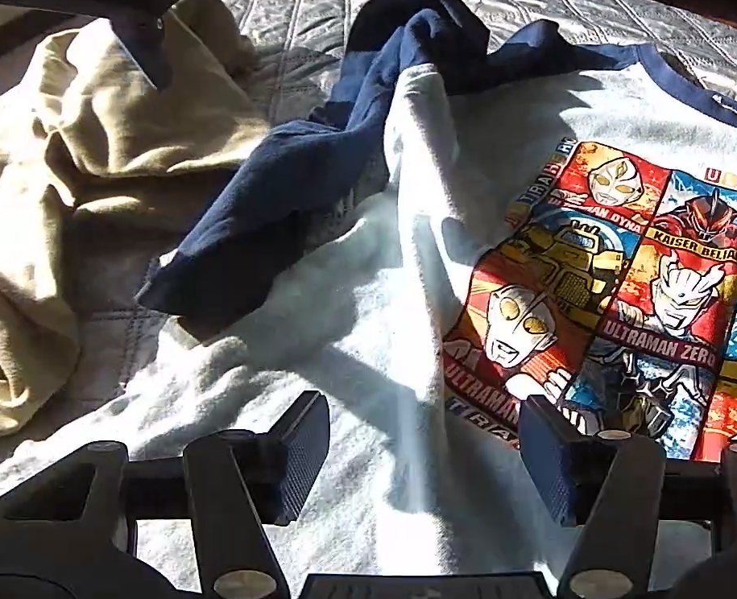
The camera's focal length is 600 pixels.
Prompt: Give me the depth of the surface at column 271, row 109.
[a] 253 mm
[b] 378 mm
Response: [b] 378 mm

Prompt: Which is at less depth: the printed T-shirt at column 590, row 227 or the surface at column 678, row 469?
[a] the printed T-shirt at column 590, row 227
[b] the surface at column 678, row 469
Response: [b] the surface at column 678, row 469

Prompt: Give the depth of the surface at column 8, row 66 relative to the camera.
[a] 972 mm
[b] 1741 mm
Response: [b] 1741 mm

Prompt: Need the farther of the surface at column 18, row 55 and the surface at column 322, row 164 from the camera.
[a] the surface at column 322, row 164
[b] the surface at column 18, row 55
Response: [b] the surface at column 18, row 55

Prompt: Distance from camera to the surface at column 232, row 358: does it exceed 350 mm?
[a] No
[b] Yes
Response: [a] No

Prompt: How far does the camera sit from the surface at column 660, row 349?
[a] 216 mm
[b] 385 mm
Response: [a] 216 mm

Prompt: So how far is the printed T-shirt at column 590, row 227 from the surface at column 232, row 358?
[a] 86 mm
[b] 22 mm
[c] 170 mm
[d] 44 mm
Response: [c] 170 mm

